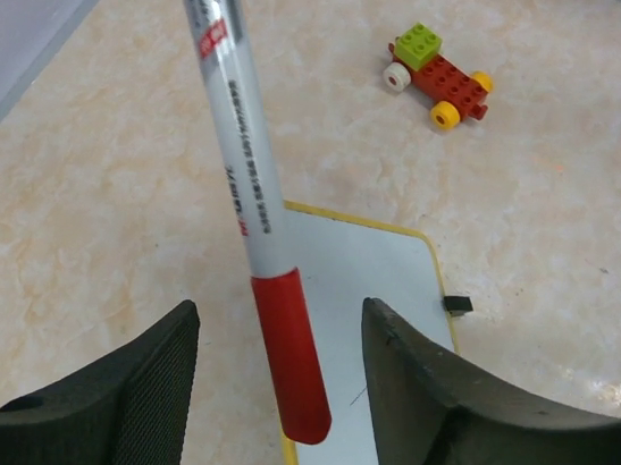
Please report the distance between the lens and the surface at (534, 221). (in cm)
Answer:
approximately 47 cm
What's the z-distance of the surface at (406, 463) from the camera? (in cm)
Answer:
approximately 9 cm
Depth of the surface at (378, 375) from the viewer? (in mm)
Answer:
approximately 122 mm
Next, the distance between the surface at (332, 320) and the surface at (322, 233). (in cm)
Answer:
approximately 6 cm
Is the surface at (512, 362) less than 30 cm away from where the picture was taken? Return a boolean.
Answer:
false
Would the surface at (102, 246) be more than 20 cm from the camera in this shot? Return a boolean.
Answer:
true
